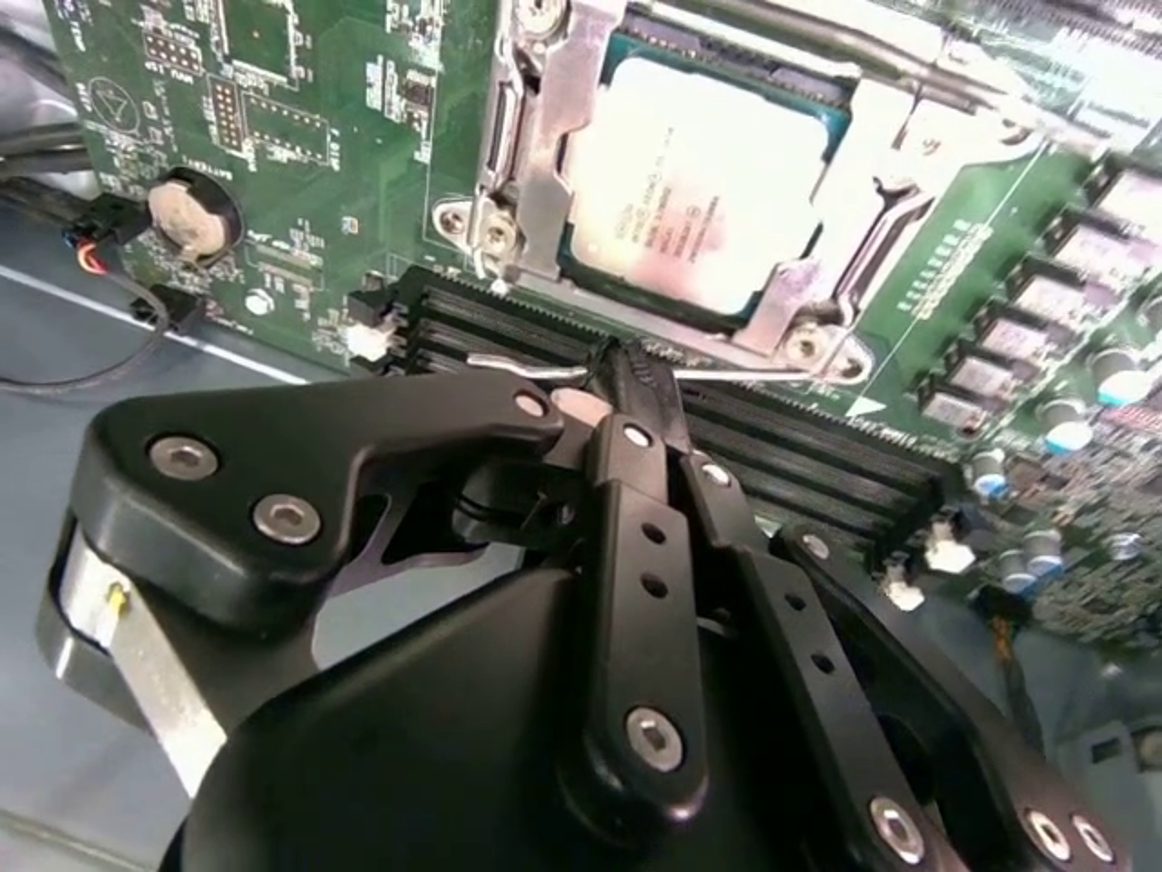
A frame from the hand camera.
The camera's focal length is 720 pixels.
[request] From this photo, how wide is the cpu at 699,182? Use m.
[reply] Approx. 0.047m.
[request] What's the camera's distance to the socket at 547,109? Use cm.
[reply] Approx. 13.2cm.
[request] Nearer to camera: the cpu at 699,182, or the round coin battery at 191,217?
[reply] The cpu.
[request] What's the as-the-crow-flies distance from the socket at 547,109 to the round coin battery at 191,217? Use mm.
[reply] Approx. 100mm.
